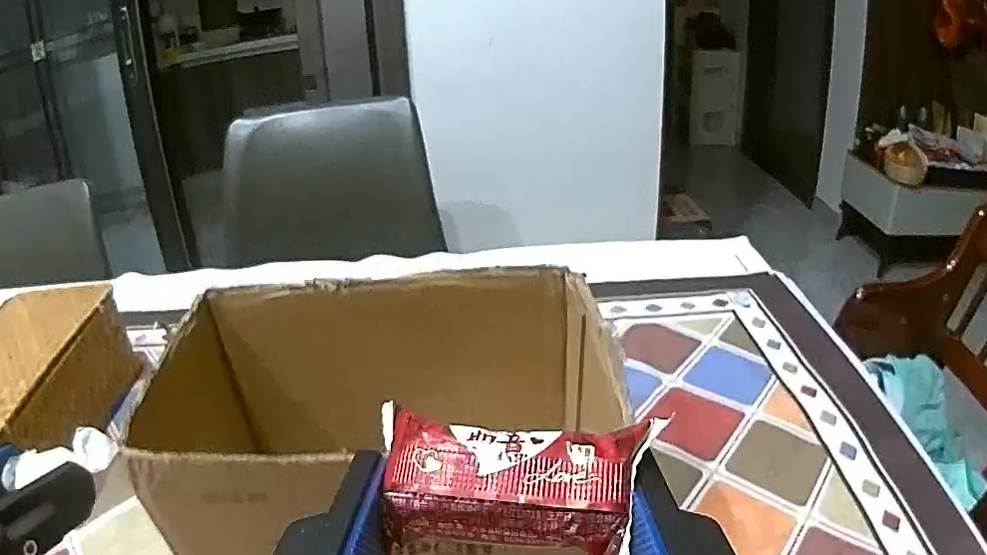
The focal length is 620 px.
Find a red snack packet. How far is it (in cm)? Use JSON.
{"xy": [451, 481], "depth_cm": 10.3}
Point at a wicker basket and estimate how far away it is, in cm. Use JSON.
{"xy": [46, 369], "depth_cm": 38.5}
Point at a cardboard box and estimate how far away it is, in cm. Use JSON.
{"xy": [256, 410], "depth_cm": 39.8}
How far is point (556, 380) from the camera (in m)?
0.398
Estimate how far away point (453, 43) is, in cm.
129.3
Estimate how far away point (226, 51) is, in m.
3.009
